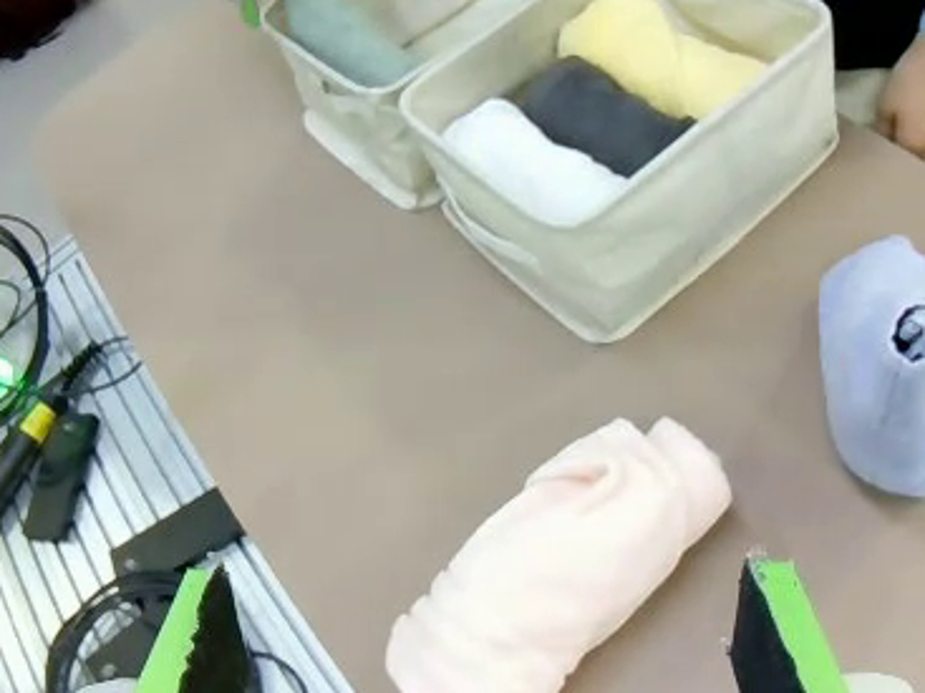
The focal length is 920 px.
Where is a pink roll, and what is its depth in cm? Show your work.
Pixel: (560, 565)
Opposite edges: (489, 516), (615, 629)
Apparent size = sqrt((615 - 489)**2 + (629 - 516)**2) = 169 px
True size ~ 10.1 cm
Distance from the camera = focal length * true size / apparent size = 920 * 10.1 / 169 = 55.0 cm
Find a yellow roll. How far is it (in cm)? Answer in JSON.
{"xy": [623, 31], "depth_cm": 72.1}
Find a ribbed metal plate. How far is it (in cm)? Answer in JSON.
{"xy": [11, 585], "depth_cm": 86.5}
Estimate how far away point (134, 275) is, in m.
0.86
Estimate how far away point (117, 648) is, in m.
0.78
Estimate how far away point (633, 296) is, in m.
0.65
